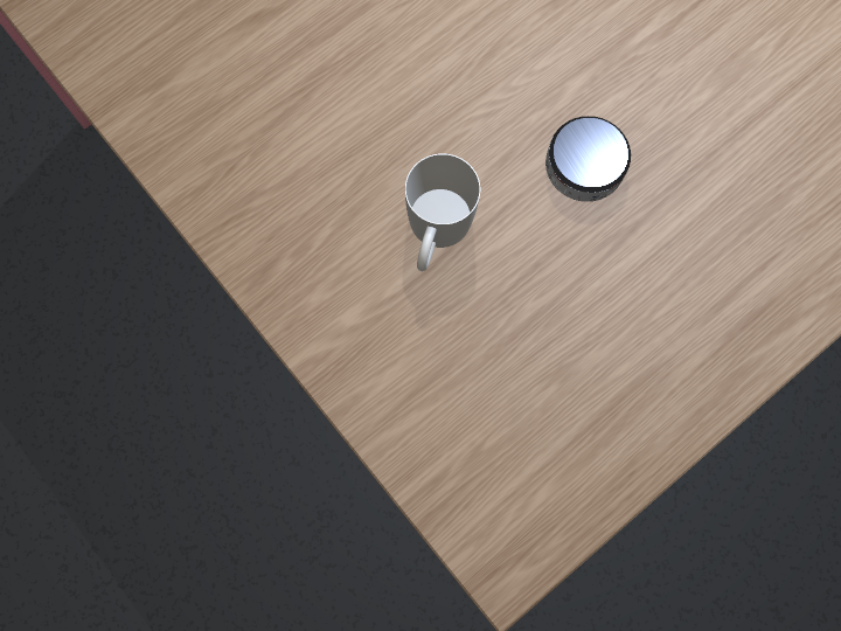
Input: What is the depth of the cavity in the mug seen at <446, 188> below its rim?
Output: About 0.082 m
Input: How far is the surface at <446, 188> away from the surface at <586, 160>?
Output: About 0.148 m
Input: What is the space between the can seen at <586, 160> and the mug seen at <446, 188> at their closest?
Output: About 0.088 m
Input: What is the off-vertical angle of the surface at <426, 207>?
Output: About 90°
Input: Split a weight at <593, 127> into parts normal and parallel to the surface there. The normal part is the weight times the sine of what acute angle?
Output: About 90°
